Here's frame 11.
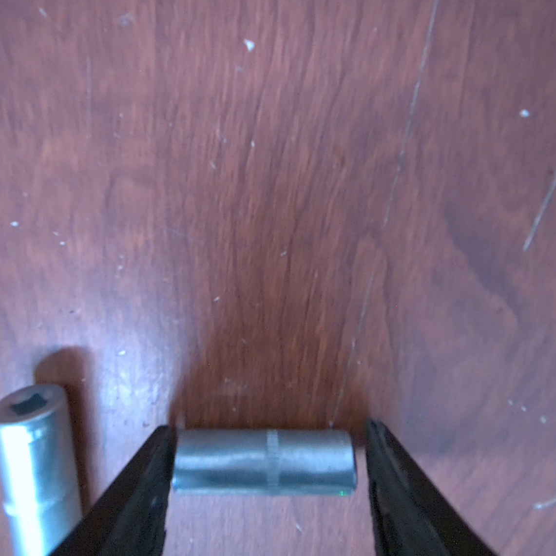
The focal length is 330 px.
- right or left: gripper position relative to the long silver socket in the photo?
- right
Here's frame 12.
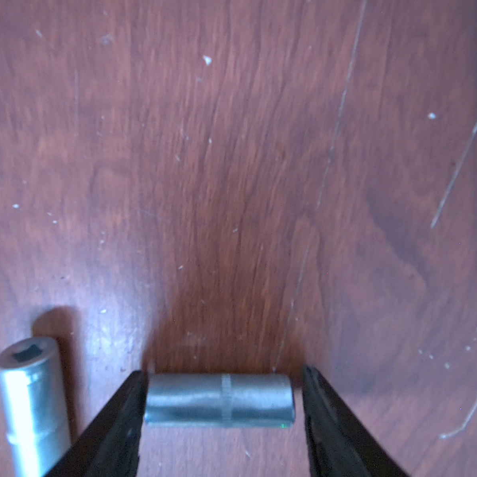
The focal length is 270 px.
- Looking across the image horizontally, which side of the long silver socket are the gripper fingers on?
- right
